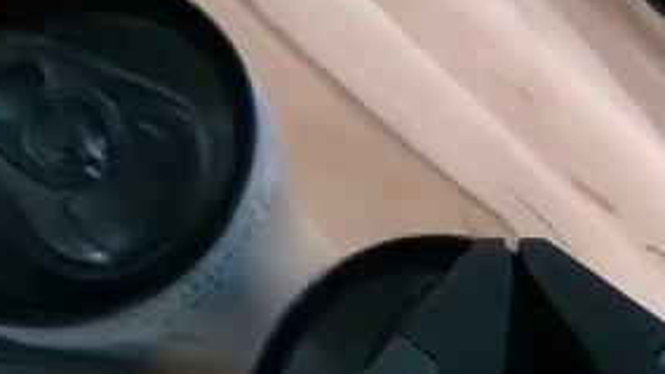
1. what is distance of the spot at (212, 297) to the camera
Round it.
~5in
2. The spot at (83, 1) — depth? Round it.
~5in
3. Judging from the image, how far is the spot at (212, 297) from the spot at (348, 31)? Round it.
~9in
